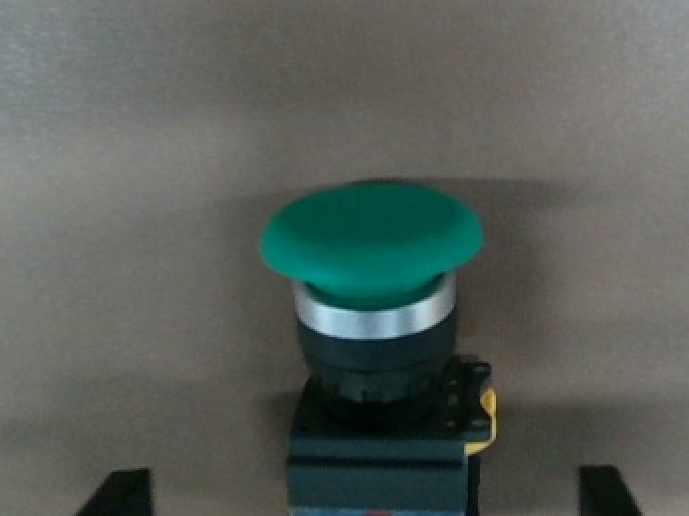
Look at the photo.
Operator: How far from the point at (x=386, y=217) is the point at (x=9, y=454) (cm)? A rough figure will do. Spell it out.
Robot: Eleven centimetres.
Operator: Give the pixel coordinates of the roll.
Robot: Not in view.
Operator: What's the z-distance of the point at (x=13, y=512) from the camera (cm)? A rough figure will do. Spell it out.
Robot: Twenty centimetres.
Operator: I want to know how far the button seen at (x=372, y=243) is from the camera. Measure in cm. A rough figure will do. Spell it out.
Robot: Thirteen centimetres.
